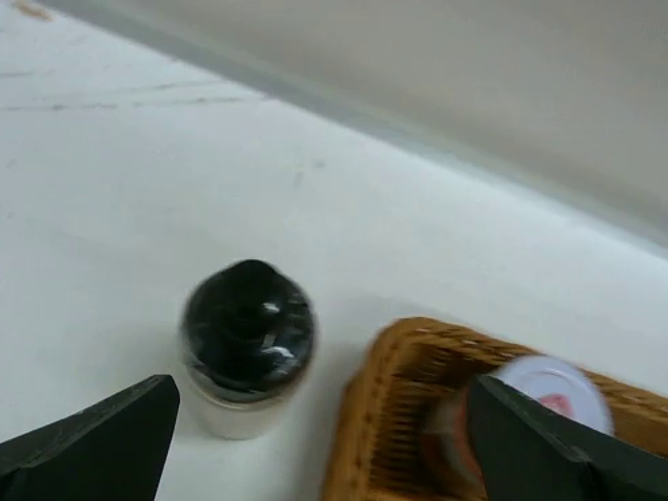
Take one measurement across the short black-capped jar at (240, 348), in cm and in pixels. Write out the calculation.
Real size ≈ 5.7 cm
Opposite edges: (183, 311), (297, 385)
Size in the image = √((297 - 183)² + (385 - 311)²) = 136 px
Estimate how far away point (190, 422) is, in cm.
30.4
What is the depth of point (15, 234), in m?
0.323
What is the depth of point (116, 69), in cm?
38.7
